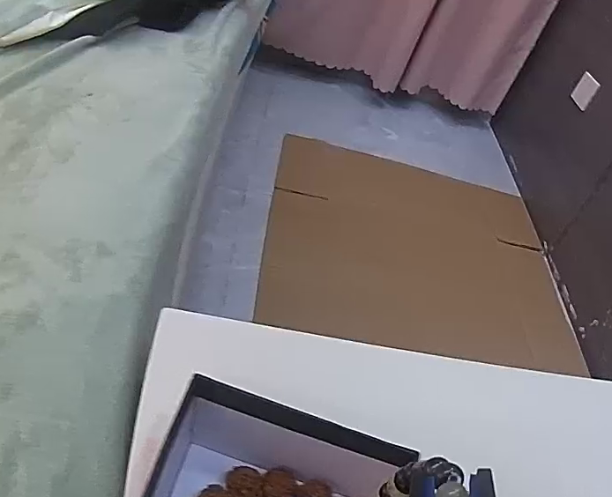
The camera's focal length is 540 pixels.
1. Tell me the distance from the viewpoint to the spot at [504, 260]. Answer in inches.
Approx. 48.4in.
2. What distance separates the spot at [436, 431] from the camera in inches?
Approx. 11.9in.
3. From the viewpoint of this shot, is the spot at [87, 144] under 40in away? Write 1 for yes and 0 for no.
1
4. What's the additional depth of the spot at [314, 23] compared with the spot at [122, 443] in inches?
Approx. 50.4in.
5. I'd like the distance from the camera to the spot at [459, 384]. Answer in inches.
Approx. 13.1in.
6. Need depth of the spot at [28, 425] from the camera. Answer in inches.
Approx. 9.9in.
